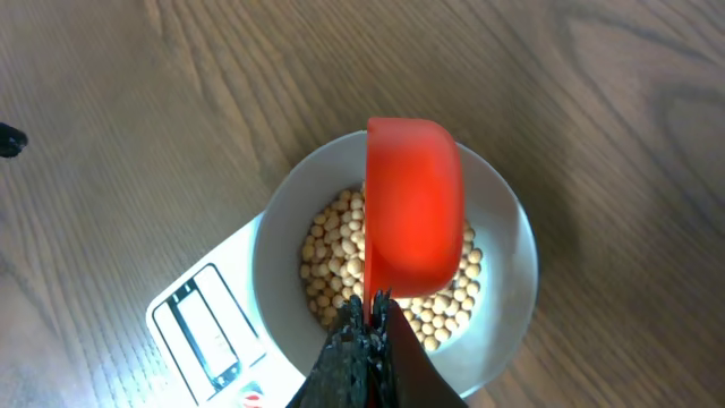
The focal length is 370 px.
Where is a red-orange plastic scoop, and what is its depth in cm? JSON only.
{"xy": [414, 177], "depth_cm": 10.8}
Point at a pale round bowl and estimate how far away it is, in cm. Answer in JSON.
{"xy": [471, 357], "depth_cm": 15.8}
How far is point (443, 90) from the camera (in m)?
0.263
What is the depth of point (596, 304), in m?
0.215
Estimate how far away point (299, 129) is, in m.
0.270
